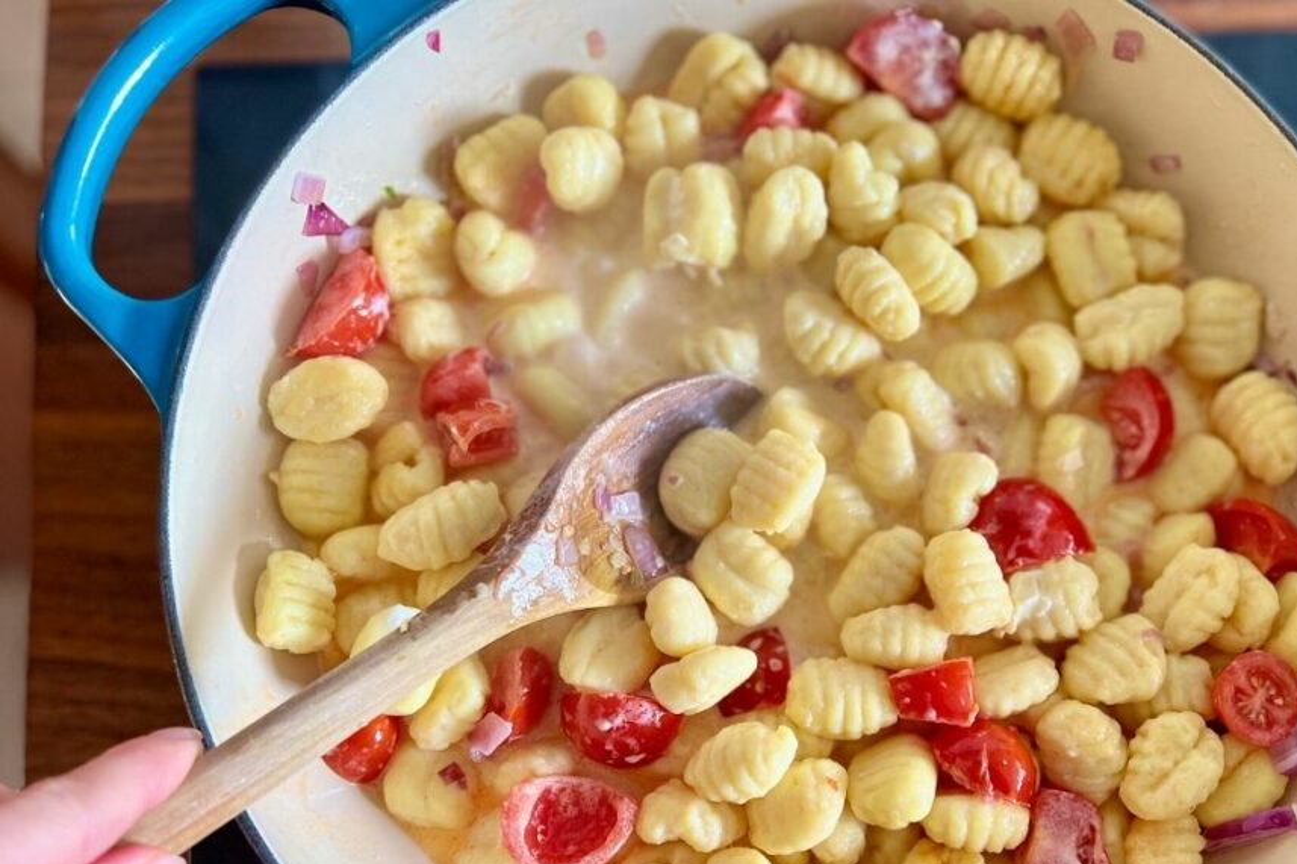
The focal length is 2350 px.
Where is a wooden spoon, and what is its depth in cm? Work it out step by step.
Position in the image: (478, 607)
Opposite edges: (149, 845), (754, 389)
Apparent size = √((754 - 149)² + (845 - 389)²) = 758 px
Actual size ≈ 16.8 cm
Distance = focal length · actual size / apparent size = 2350 · 16.8 / 758 = 52.1 cm
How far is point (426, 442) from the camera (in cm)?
57.1
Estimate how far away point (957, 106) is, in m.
0.597
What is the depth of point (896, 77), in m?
0.588
